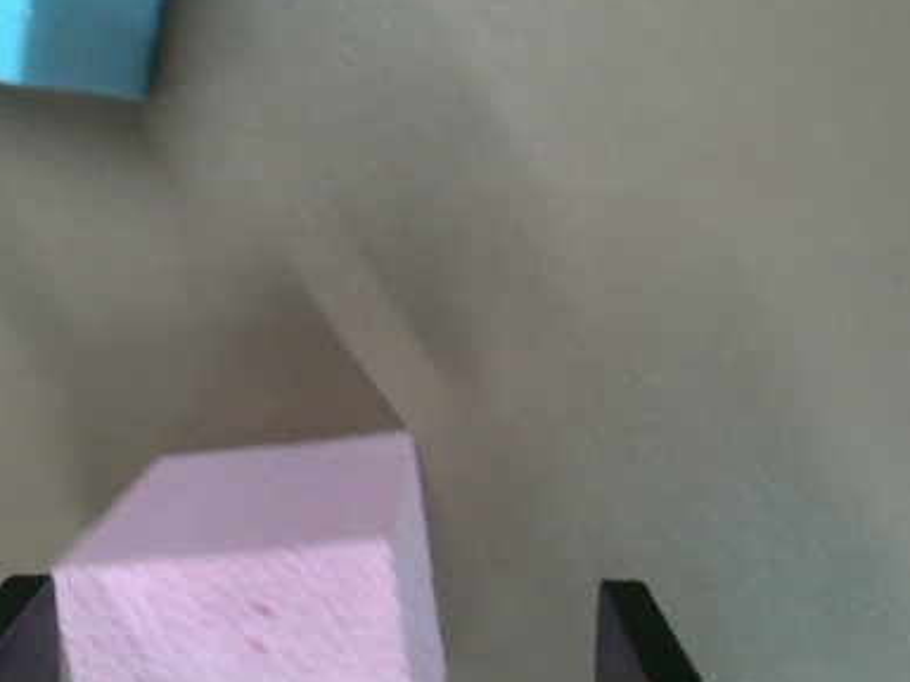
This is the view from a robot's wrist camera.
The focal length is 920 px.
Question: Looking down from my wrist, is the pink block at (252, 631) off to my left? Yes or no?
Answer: Yes.

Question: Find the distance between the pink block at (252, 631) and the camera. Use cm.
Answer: 15.6 cm.

